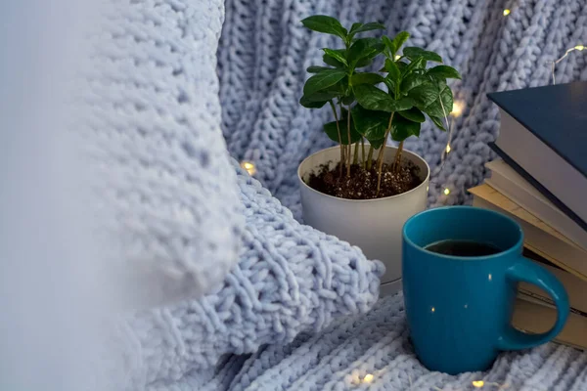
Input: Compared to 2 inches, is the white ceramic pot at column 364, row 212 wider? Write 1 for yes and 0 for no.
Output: 1
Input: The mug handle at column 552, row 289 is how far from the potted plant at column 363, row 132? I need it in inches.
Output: 7
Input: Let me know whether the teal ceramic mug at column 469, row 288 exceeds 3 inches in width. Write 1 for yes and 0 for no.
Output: 1
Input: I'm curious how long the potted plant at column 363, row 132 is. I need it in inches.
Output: 9
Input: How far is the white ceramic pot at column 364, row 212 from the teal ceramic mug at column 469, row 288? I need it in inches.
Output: 5
